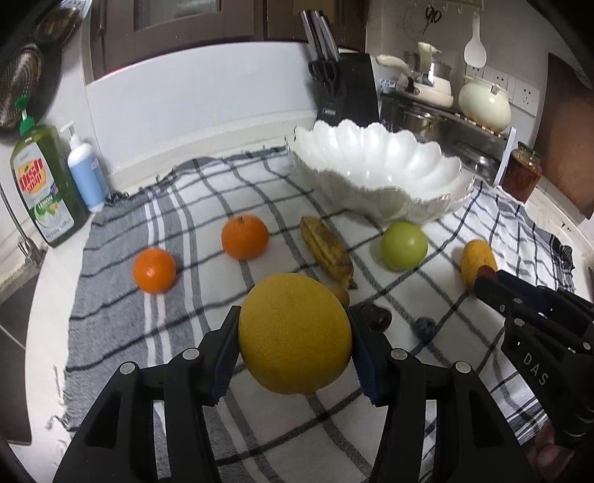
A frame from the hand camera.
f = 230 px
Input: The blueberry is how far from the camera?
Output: about 15.9 cm
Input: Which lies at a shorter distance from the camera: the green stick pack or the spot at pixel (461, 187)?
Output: green stick pack not found
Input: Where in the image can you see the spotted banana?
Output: (326, 248)
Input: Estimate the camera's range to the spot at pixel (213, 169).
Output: about 37.3 cm
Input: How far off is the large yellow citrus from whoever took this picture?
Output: about 8.3 cm
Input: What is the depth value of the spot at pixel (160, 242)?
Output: about 25.0 cm
